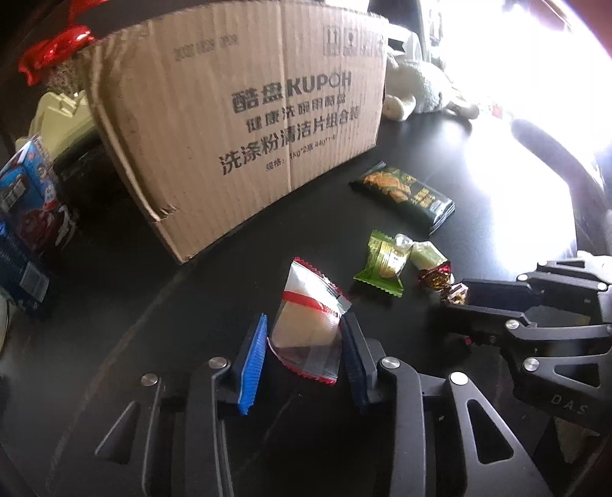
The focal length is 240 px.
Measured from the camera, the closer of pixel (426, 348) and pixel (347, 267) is pixel (426, 348).
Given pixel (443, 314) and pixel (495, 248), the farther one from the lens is pixel (495, 248).
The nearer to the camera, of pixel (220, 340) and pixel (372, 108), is pixel (220, 340).
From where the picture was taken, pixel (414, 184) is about 18.8 cm away.
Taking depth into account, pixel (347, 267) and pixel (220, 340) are 9.1 cm apart.
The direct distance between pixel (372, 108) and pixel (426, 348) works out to 20.8 cm.
